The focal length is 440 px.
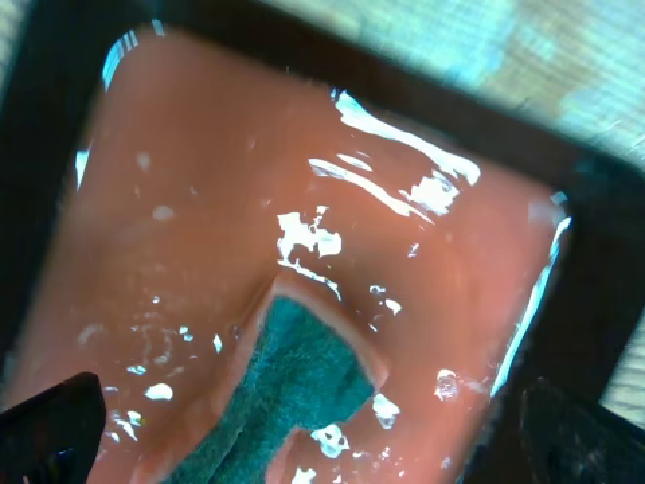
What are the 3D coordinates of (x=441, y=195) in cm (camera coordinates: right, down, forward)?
(4.2, -1.7, 15.6)

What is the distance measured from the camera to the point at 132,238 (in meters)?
0.149

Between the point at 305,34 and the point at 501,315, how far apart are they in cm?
12.4

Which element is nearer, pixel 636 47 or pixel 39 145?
pixel 39 145

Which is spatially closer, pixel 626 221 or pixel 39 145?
pixel 39 145

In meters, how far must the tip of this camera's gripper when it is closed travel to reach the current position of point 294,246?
0.068

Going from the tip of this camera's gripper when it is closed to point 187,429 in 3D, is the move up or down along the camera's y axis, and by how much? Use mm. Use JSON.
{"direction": "down", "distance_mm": 33}

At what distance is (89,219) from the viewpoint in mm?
146

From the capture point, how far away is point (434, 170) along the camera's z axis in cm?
15.5

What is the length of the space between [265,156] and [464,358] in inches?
4.14

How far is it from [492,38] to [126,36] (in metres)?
0.125

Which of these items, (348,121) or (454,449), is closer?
(348,121)

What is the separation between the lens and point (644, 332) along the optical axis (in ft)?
0.579

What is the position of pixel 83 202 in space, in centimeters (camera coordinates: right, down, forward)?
(-8.0, -1.3, 14.5)

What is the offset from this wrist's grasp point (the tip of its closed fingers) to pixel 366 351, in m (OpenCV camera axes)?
(0.019, 0.007, 0.068)

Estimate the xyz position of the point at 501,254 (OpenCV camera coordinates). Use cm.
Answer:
(6.6, 0.5, 16.2)

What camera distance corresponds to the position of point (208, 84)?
14.3 centimetres

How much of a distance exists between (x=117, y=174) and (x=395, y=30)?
10.8 cm

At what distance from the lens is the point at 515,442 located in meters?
0.170

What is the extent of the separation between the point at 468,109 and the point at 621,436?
0.118 metres

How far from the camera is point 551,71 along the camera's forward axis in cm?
16.0

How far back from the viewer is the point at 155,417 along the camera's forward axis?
0.160m

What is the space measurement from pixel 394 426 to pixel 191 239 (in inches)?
4.10

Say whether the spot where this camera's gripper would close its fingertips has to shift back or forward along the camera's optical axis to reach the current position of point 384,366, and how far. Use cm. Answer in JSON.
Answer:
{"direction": "forward", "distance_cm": 6.9}

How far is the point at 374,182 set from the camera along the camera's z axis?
6.05 inches
